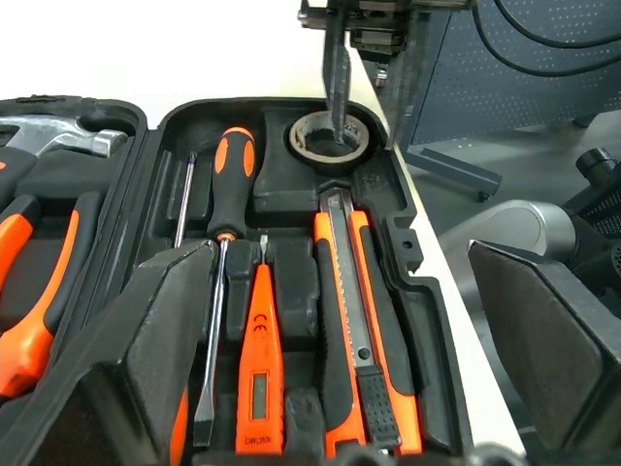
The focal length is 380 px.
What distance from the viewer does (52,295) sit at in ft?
0.54

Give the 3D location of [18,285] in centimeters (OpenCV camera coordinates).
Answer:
(-13.3, 2.4, 17.2)

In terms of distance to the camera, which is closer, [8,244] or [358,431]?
[358,431]

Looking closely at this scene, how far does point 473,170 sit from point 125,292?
1.26 metres

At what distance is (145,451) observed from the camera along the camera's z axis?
0.07m

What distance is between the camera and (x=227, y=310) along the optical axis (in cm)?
16.9

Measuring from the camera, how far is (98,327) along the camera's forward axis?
6.2 cm

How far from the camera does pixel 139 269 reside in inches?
2.99

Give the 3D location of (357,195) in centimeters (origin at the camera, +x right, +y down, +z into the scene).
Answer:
(2.6, -2.1, 21.4)

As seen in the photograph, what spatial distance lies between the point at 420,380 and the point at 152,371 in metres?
0.12

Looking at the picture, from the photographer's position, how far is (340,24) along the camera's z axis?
202mm

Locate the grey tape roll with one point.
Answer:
(309, 144)

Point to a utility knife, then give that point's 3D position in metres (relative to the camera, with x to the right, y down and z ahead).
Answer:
(344,292), at (0.016, 0.028, 0.178)

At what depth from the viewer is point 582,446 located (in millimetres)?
63

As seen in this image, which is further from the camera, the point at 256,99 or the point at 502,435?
the point at 256,99

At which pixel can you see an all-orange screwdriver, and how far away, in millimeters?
(257, 360), 152 millimeters

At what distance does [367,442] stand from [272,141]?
0.559 ft

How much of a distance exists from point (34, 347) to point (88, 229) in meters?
0.06

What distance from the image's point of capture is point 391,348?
6.24 inches

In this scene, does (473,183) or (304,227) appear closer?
(304,227)
